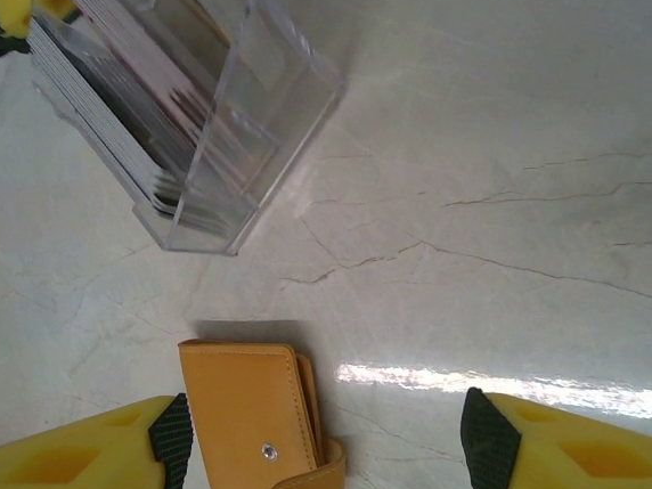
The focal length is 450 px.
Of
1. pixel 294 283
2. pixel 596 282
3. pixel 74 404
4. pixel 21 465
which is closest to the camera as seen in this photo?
pixel 21 465

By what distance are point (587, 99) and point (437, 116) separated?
43 mm

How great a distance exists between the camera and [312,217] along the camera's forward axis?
0.601ft

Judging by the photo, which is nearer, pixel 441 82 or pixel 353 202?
pixel 441 82

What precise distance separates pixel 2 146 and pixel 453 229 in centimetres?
31.4

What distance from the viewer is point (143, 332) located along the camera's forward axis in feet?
0.86

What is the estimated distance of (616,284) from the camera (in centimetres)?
13.2

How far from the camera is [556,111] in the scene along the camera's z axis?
0.13 m

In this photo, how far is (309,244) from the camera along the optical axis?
0.19 metres

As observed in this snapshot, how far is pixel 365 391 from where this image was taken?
0.616 ft

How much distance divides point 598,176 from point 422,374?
0.301 ft

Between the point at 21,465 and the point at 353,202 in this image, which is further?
the point at 353,202

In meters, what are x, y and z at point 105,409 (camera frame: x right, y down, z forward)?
(-0.154, 0.115, 0.306)

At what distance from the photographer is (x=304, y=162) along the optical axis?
18.0 centimetres

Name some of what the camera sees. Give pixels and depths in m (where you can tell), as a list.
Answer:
- clear rack (269, 123)
- wallet (251, 420): 0.208 m

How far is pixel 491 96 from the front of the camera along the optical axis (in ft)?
0.46

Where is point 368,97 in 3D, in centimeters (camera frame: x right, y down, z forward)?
(1.5, -5.2, 16.0)

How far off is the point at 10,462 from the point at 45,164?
26.8cm
